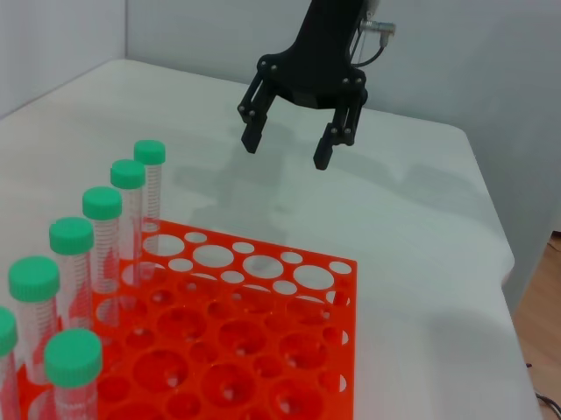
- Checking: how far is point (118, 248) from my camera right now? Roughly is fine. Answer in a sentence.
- From where the picture was taken, point (118, 248) is about 32 centimeters away.
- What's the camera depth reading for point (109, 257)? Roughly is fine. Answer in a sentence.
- The depth of point (109, 257) is 31 centimeters.
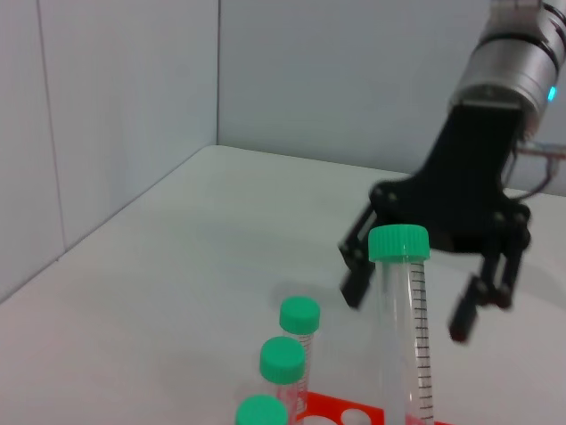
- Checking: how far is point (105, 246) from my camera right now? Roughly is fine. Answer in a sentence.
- From where the picture was taken, point (105, 246) is about 54 centimeters away.
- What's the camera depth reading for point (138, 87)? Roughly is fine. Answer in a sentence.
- The depth of point (138, 87) is 60 centimeters.
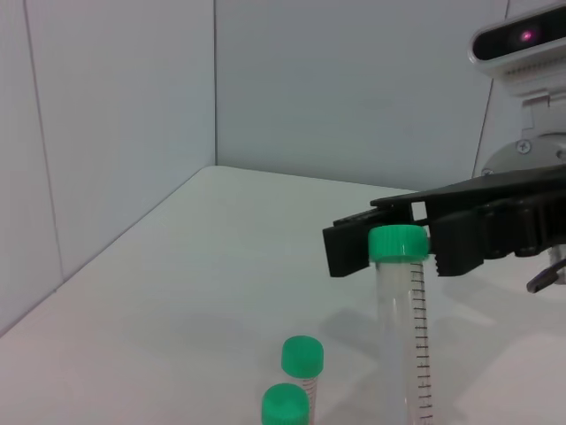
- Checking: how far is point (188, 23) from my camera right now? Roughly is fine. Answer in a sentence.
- From where the picture was taken, point (188, 23) is about 68 centimeters away.
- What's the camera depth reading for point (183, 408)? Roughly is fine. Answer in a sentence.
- The depth of point (183, 408) is 38 centimeters.
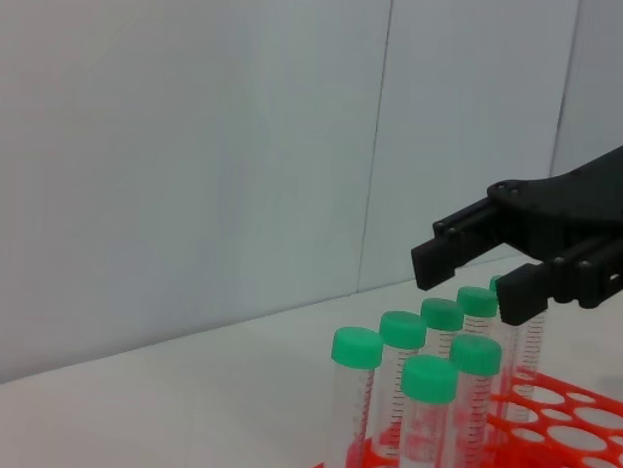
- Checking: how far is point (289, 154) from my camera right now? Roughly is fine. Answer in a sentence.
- From where the picture was taken, point (289, 154) is about 65 centimeters away.
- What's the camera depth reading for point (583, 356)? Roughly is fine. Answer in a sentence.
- The depth of point (583, 356) is 66 centimeters.
